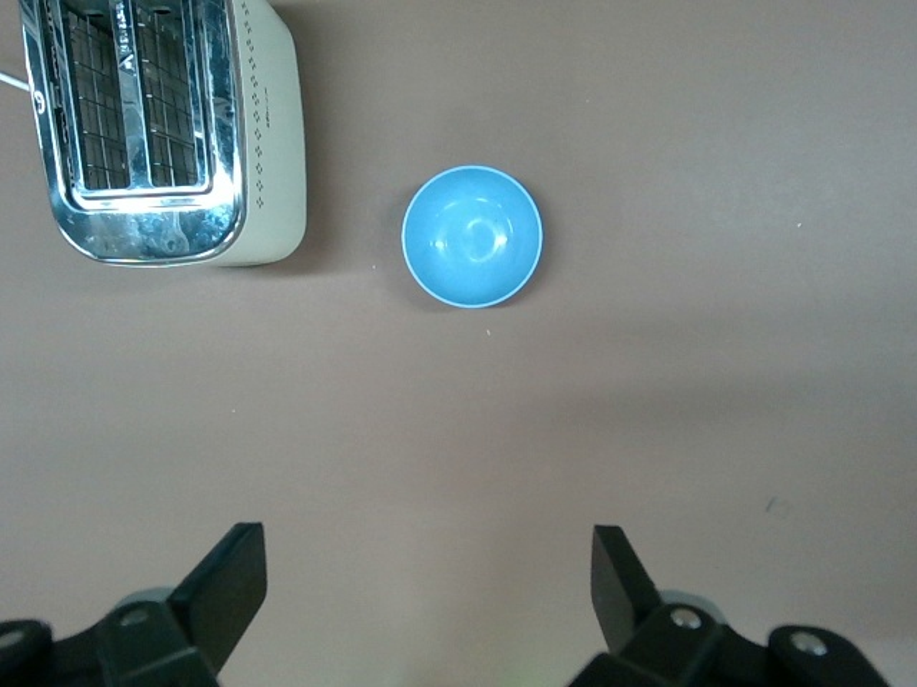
If someone blew on the toaster from the side facing the middle of the photo, which way would it drift in the image, left or right?
a) right b) left
b)
If one arm comes in from the left edge of the photo and another from the right, which arm is farther from the toaster, right or left?
a) left b) right
b)
